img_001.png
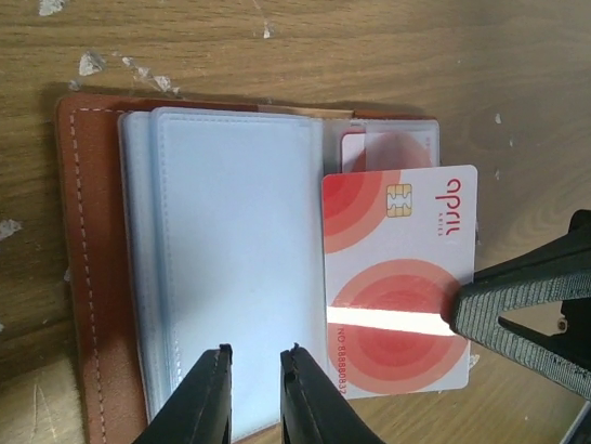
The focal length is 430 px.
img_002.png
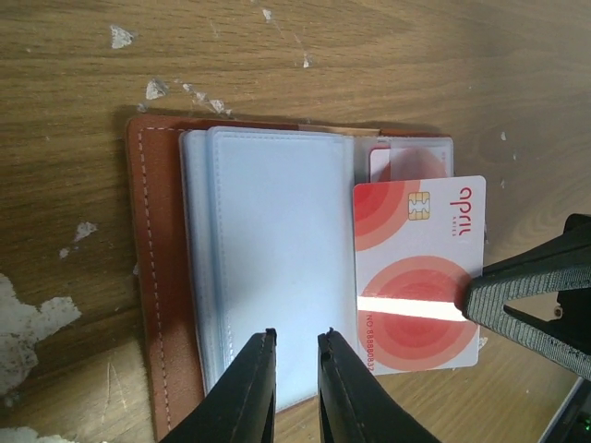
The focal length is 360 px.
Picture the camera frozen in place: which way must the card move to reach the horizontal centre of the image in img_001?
left
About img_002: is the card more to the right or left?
right
